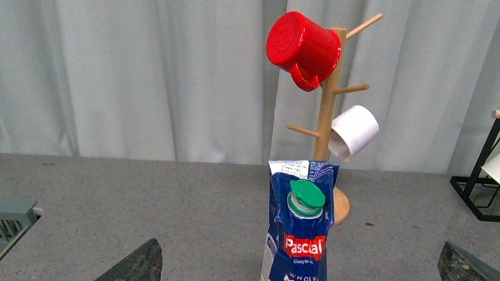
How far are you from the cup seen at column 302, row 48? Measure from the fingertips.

I'd put it at 0.343 m.

